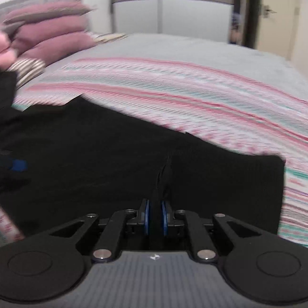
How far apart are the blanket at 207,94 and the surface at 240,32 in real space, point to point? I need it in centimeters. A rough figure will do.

About 186 cm.

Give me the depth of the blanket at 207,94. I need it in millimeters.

Roughly 435 mm.

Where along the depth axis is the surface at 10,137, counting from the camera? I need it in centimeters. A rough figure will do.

About 31 cm from the camera.

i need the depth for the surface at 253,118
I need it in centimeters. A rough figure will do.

Estimated at 36 cm.

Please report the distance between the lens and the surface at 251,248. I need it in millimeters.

52 mm.

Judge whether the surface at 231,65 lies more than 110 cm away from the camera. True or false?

False.

